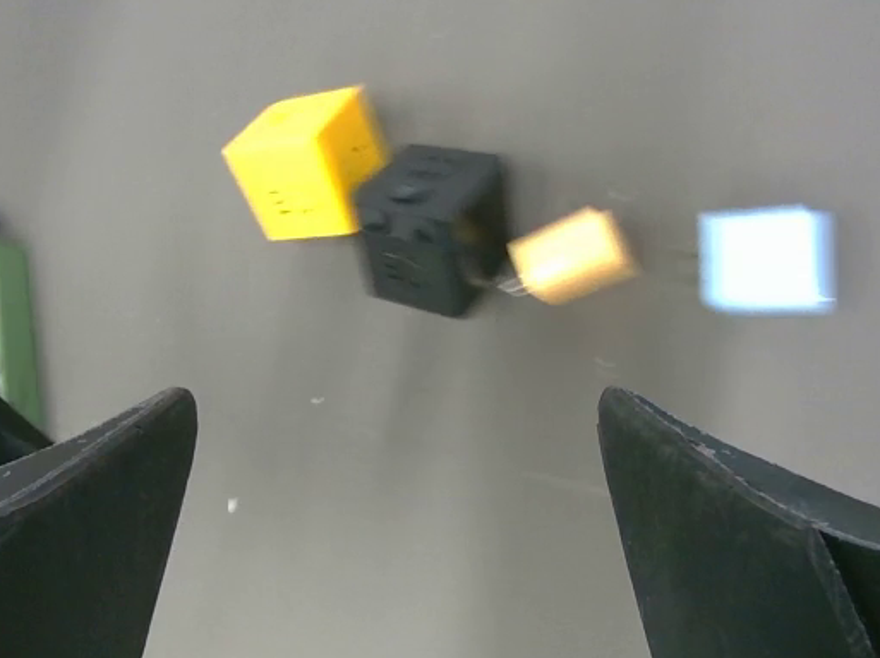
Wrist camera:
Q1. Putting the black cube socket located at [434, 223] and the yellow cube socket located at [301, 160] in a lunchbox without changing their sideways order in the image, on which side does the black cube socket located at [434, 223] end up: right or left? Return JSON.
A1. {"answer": "right"}

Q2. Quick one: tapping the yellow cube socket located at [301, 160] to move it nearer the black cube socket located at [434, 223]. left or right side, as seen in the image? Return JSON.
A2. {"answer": "left"}

